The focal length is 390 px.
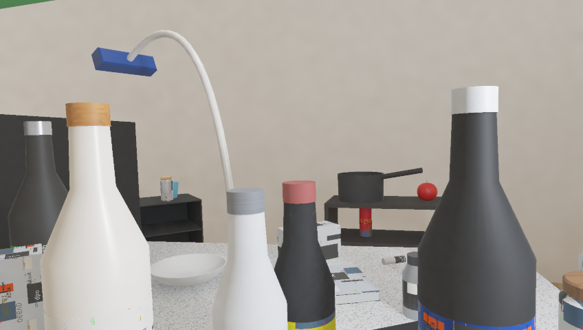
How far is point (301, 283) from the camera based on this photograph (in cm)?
33.2

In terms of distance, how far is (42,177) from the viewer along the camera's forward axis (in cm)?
48.8

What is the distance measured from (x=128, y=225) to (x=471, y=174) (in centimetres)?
25.1

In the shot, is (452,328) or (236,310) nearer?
(452,328)

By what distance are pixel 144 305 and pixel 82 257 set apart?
0.063 metres

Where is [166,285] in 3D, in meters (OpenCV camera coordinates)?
(-0.237, 0.228, 0.740)

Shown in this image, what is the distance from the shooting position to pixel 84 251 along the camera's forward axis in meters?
0.273

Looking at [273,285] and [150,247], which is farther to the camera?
[150,247]

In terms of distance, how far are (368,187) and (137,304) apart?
4.580ft

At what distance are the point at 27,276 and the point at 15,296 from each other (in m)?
0.018

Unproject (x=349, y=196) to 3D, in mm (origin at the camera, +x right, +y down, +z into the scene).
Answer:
(244, 134, 1646)

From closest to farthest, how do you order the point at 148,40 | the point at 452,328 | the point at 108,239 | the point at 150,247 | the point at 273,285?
the point at 452,328
the point at 108,239
the point at 273,285
the point at 148,40
the point at 150,247

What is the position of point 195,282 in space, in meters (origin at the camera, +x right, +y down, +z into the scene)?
(-0.174, 0.213, 0.709)

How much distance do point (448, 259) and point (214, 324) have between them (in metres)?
0.178

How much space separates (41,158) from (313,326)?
0.394 meters

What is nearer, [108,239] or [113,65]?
[108,239]

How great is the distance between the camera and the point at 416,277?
22.33 inches

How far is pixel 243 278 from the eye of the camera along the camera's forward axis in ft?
0.965

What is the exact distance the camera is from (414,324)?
436mm

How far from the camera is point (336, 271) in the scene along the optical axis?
29.17 inches

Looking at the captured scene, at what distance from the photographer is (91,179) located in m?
0.289

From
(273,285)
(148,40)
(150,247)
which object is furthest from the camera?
(150,247)

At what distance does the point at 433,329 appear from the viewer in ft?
0.874
